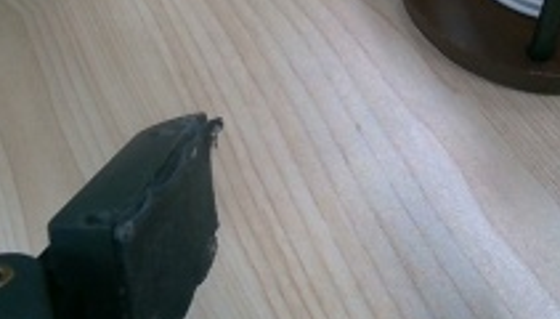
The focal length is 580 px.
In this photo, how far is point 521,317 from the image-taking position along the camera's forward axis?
149mm

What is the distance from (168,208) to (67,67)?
15.8 cm

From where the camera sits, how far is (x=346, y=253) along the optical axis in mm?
168

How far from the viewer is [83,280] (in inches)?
2.88

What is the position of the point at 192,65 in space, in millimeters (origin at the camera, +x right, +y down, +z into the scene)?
(-30, -34, 210)

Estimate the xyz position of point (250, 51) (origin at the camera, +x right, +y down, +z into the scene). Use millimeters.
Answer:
(-10, -39, 207)

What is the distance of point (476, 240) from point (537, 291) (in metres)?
0.021

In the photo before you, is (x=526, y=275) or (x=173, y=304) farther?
(x=526, y=275)

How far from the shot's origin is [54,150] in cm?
20.7

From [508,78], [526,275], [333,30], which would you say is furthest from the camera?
[333,30]

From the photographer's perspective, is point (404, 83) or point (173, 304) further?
point (404, 83)

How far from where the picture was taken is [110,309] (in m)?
0.074

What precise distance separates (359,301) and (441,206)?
1.43 inches

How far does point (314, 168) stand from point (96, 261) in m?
0.115

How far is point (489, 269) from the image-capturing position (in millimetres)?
156

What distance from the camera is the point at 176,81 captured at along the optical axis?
209mm

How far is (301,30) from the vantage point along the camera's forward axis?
207mm

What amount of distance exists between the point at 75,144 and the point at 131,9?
0.193ft

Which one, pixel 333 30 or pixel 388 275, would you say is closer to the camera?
pixel 388 275

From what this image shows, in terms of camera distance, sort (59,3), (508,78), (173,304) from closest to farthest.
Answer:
(173,304) < (508,78) < (59,3)

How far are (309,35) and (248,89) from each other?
2.9 centimetres

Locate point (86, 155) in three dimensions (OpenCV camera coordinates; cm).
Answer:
(-6.3, -0.2, 20.3)

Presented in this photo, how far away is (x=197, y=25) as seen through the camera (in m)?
0.218
